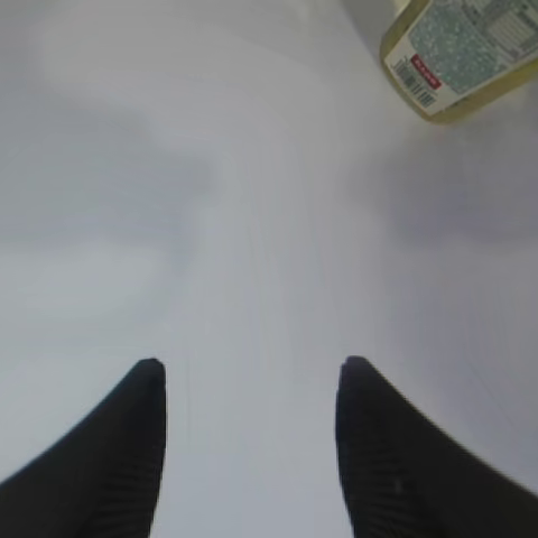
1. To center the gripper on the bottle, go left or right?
Aligning the TCP with the bottle requires a shift to the right.
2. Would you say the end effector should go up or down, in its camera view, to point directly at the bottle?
To be aimed dead at the bottle, I should move in my camera view up.
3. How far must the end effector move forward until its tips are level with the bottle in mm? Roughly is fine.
Projected onto the approach axis, the distance from the fingertips to the bottle comes to 127 millimetres.
